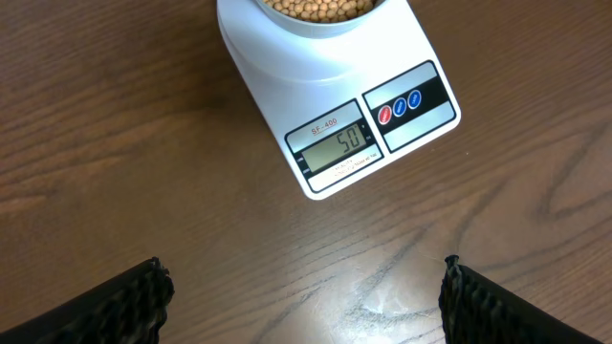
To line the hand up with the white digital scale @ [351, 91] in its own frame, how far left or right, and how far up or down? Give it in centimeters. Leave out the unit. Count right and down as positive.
3.5, -2.0
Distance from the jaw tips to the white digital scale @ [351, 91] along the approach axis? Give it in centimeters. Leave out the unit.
18.7
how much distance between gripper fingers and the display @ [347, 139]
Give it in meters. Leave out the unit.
0.176
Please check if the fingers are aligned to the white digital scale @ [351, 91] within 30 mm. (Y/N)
N
